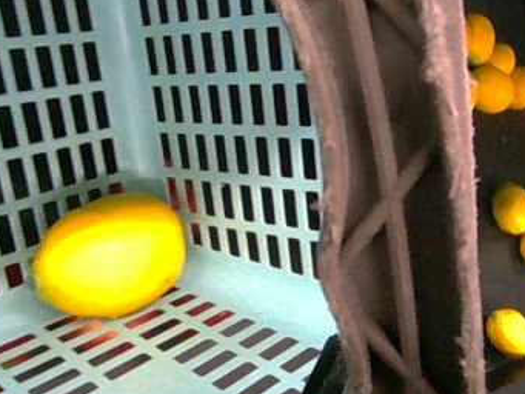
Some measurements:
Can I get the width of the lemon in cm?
7.8 centimetres.
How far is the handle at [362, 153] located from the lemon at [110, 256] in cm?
25.8 centimetres.
